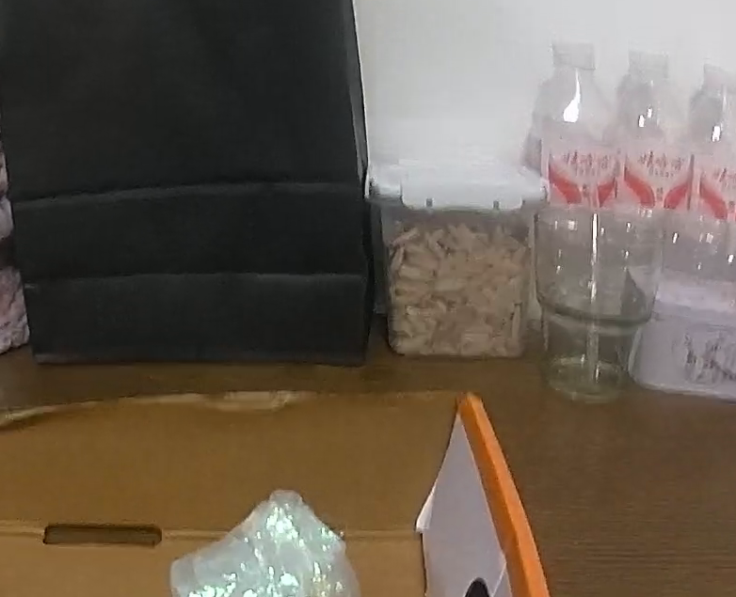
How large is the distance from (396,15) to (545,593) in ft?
1.530

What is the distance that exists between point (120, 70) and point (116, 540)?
0.315 metres

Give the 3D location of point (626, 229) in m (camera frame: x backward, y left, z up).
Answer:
(-0.484, -0.186, 0.057)

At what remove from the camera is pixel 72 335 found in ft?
1.618

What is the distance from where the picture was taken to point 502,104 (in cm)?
54.3

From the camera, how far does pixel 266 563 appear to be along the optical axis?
20.4 cm

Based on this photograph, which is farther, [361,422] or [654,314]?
[654,314]

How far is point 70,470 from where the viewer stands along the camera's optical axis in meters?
0.284

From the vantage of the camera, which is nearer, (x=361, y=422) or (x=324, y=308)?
(x=361, y=422)

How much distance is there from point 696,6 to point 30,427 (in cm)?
56.8

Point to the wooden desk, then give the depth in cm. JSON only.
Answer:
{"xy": [696, 557], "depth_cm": 29.1}

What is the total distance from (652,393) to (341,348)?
21.8 centimetres

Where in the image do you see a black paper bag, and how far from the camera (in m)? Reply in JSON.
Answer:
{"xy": [178, 133], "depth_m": 0.452}

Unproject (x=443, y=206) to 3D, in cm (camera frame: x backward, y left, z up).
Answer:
(-45.2, -5.0, 6.1)

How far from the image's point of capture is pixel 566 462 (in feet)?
1.202

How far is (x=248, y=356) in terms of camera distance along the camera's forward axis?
19.25 inches

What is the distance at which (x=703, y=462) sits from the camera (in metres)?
0.371

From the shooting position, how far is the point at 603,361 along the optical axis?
447 mm
